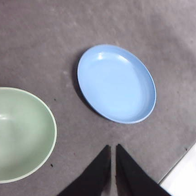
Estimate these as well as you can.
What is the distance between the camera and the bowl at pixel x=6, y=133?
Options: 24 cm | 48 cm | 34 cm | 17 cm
34 cm
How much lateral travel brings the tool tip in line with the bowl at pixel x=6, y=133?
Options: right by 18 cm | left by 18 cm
left by 18 cm
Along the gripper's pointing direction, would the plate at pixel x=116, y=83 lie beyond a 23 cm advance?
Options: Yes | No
Yes
